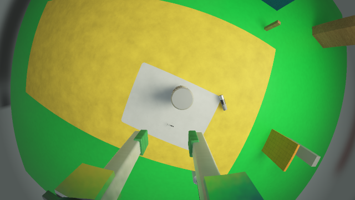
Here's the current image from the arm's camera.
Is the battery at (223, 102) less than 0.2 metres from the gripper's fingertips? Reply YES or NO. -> NO
